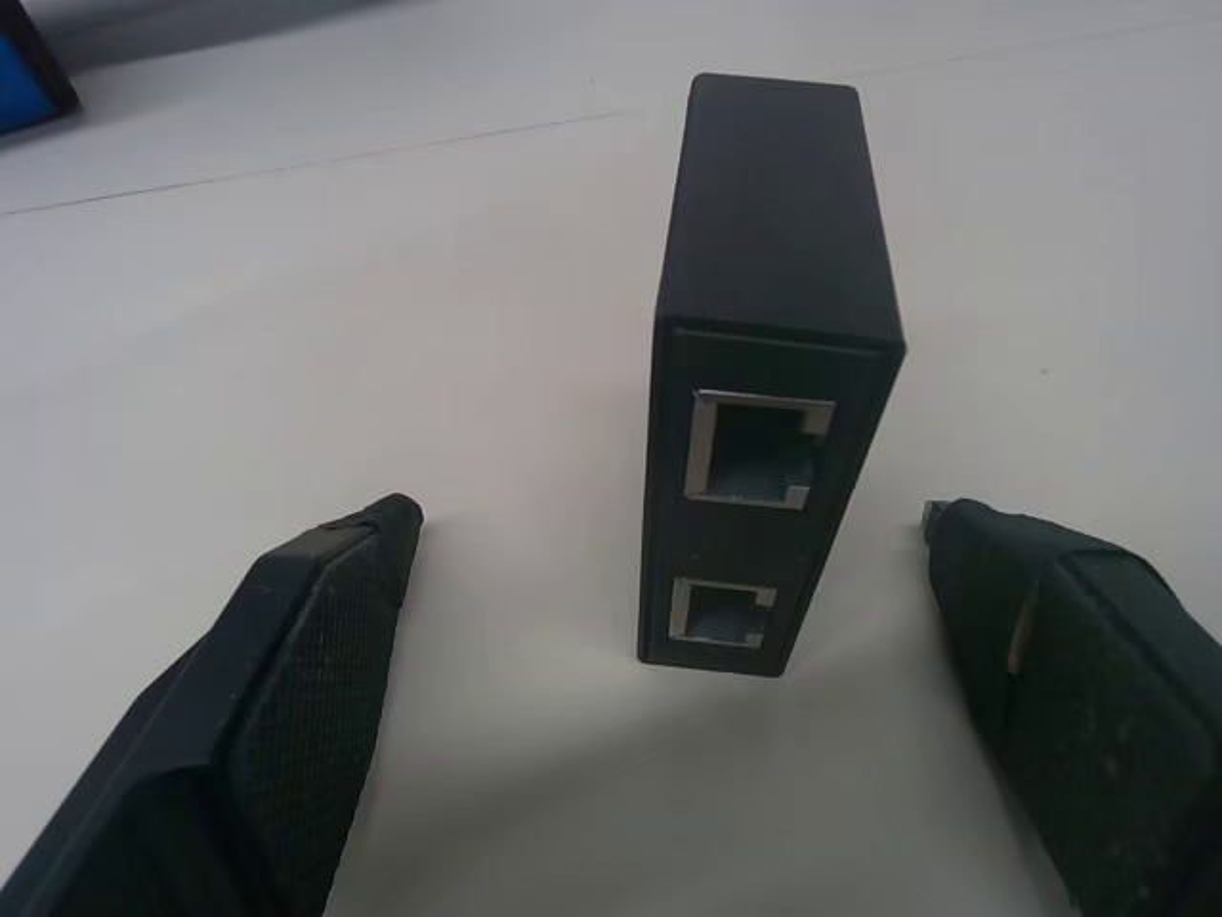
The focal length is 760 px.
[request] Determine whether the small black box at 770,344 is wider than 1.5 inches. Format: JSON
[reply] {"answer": false}
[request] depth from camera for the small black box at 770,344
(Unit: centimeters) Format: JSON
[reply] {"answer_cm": 6.0}
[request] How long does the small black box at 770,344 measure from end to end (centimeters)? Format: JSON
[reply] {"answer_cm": 7.1}
